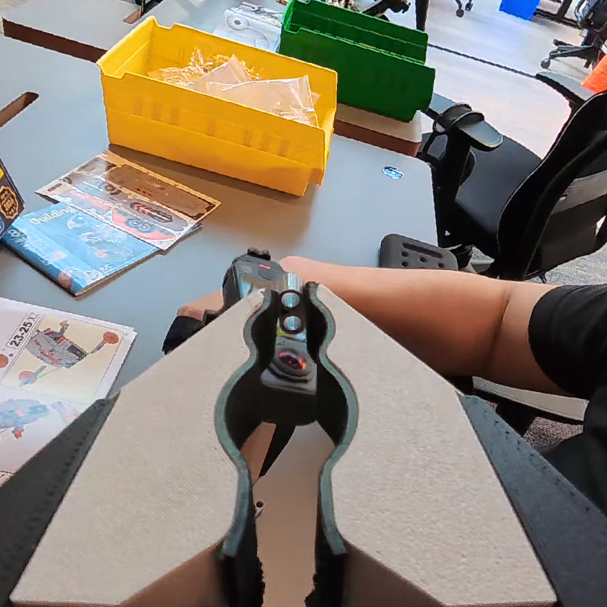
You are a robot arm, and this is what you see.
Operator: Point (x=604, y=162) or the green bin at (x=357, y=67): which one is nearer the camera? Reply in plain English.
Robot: I'd say the green bin at (x=357, y=67).
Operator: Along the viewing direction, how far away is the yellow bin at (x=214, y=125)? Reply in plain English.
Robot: It's about 69.9 cm away.
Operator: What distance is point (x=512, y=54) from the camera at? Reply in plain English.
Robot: It's 469.3 cm away.
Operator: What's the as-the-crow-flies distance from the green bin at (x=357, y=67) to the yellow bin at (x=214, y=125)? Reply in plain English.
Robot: Around 41.8 cm.
